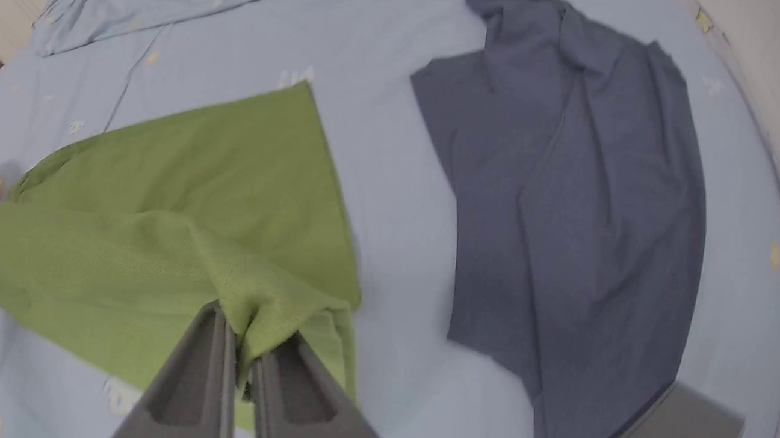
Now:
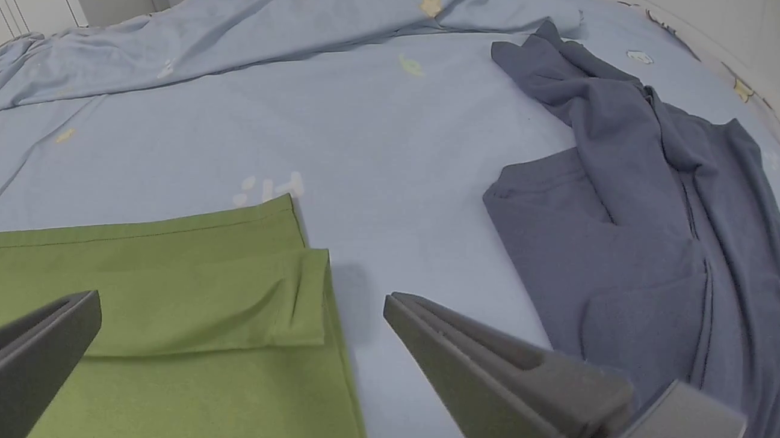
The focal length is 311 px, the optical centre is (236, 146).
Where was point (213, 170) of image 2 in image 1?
[262, 69]
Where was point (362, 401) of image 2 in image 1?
[337, 164]
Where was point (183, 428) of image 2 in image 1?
[261, 182]
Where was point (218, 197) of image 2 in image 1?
[267, 83]
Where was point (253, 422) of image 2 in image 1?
[291, 174]
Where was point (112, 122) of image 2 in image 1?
[186, 45]
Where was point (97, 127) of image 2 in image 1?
[175, 49]
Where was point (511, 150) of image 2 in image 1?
[442, 49]
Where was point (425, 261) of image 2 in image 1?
[373, 107]
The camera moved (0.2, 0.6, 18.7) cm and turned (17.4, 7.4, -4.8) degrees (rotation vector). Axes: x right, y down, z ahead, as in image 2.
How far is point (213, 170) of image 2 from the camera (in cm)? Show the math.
Match in image 1: (262, 69)
Lens distortion: small
Without the rotation = (262, 69) rotated by (-17.4, -7.4, 4.8) degrees = (224, 166)
Parallax in x = 224 - 213 = 11 px
Pixels from centre = 224 - 236 = -12 px
Depth = (focal length * move right - pixels from centre * move ahead) / parallax = (311 * 0.2 - (-12) * 18.7) / 11 = (62.2 - (-224.4)) / 11 = 286.6 / 11 = 26.1 cm
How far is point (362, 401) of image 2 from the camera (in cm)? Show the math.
Match in image 1: (337, 164)
Lens distortion: too large to triangulate
Estimated depth ≈ 10.5 cm
